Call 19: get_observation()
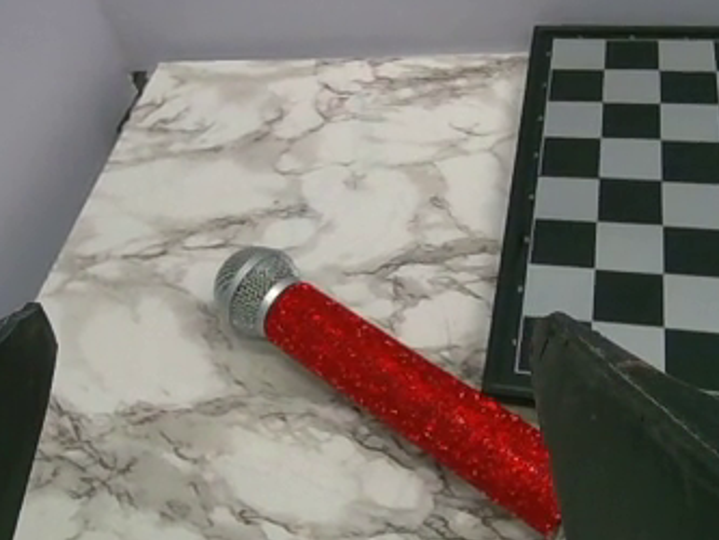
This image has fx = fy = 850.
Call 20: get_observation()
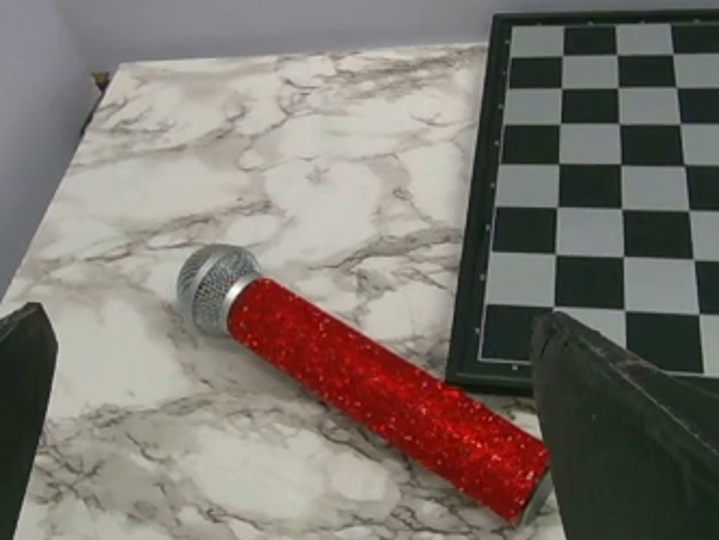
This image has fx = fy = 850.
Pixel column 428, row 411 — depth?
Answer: 0.402 m
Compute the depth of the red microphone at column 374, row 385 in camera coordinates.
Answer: 0.416 m
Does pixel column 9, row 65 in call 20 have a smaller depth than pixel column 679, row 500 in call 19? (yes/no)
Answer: No
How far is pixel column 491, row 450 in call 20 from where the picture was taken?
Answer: 0.385 m
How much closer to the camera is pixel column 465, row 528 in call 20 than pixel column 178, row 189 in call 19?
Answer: 0.191 m
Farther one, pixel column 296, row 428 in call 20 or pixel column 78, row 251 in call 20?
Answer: Pixel column 78, row 251 in call 20
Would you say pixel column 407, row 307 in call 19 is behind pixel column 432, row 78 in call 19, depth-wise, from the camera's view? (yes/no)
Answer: No
